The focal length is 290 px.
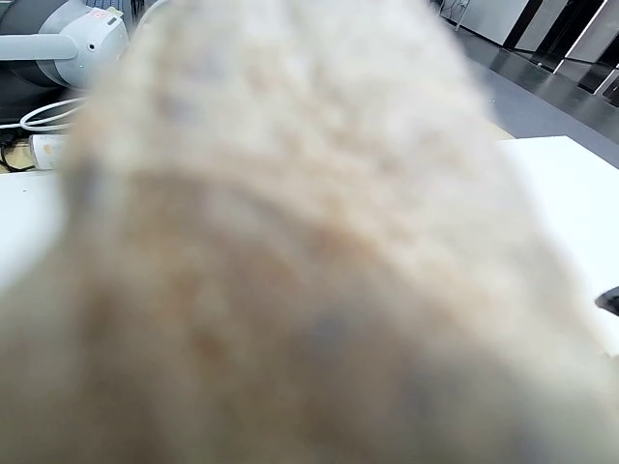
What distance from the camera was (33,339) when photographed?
57 mm

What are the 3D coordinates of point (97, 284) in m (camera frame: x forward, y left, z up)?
(0.064, 0.045, -0.010)

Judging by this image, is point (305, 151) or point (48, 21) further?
point (48, 21)

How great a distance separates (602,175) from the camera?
22.92 inches

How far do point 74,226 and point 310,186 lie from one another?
0.065m

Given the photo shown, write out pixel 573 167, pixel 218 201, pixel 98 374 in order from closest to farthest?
1. pixel 98 374
2. pixel 218 201
3. pixel 573 167

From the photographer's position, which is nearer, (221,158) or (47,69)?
(221,158)

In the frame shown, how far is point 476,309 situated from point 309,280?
38 millimetres

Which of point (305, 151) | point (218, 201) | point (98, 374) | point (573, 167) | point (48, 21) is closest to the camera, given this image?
point (98, 374)

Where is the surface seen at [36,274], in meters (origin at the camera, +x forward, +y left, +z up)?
(0.069, 0.064, -0.008)

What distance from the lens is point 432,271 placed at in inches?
2.79

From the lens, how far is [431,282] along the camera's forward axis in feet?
0.225

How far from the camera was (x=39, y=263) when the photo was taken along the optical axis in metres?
0.071

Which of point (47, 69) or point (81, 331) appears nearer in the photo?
point (81, 331)

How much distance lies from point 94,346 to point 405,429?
58mm

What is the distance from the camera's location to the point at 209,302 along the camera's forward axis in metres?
0.059

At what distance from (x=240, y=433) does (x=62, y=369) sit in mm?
33

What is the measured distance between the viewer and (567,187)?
0.520m

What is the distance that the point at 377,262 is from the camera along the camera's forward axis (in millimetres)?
70

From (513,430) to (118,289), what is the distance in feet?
0.257

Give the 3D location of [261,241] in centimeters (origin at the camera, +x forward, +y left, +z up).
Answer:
(6.8, 1.1, 0.0)

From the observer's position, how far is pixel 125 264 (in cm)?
6.7
